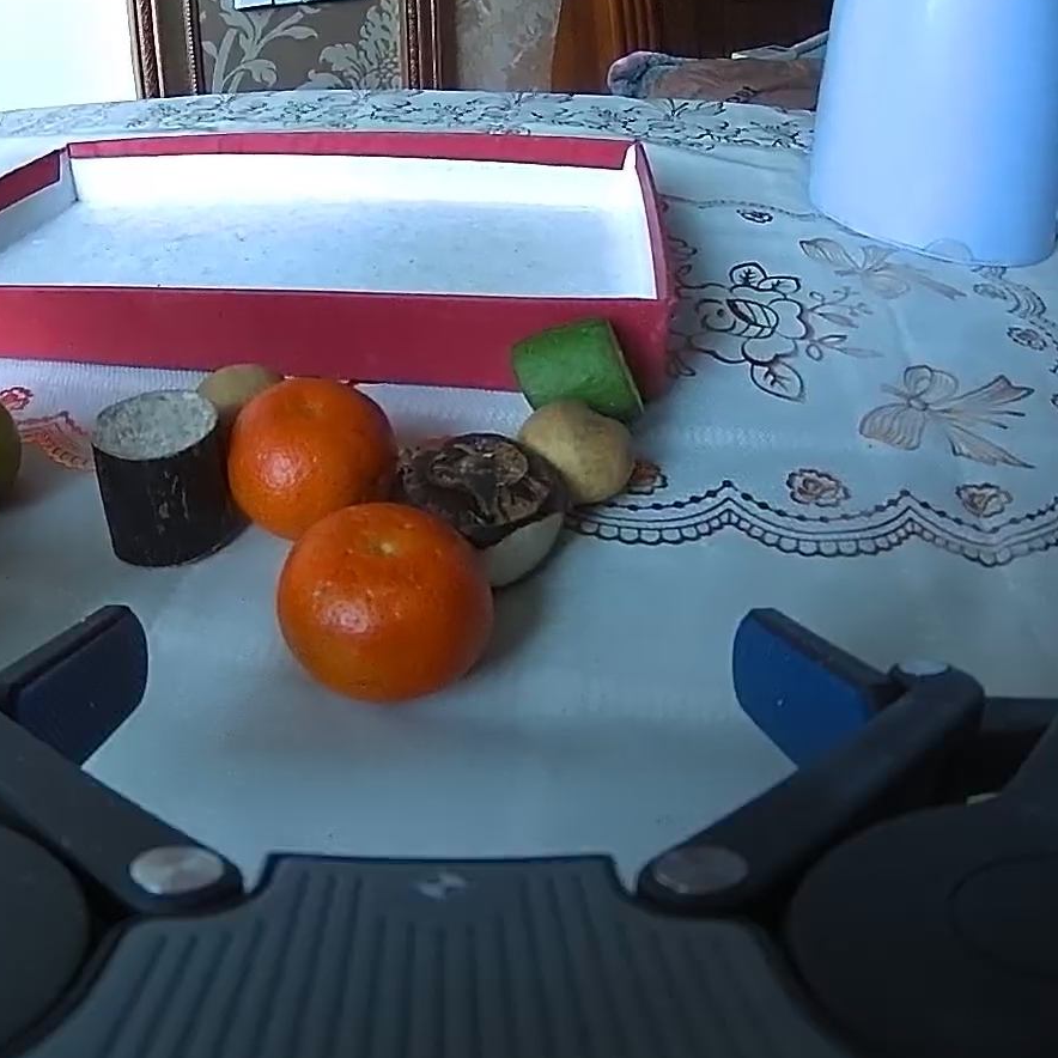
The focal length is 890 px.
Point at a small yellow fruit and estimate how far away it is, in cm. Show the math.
Position in the image: (588, 445)
Edges: (546, 405), (622, 488)
Span in the image = sqrt((622 - 546)^2 + (488 - 405)^2) = 113 px
Physical span ≈ 2.9 cm
Distance from the camera = focal length * physical span / span in the image = 890 * 2.9 / 113 = 22.8 cm
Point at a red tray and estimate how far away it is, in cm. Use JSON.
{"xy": [382, 256], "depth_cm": 37.7}
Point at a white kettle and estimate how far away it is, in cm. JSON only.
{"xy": [954, 133], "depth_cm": 37.1}
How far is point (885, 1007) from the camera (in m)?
0.039
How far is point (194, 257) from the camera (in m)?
0.391
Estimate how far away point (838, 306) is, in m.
0.334
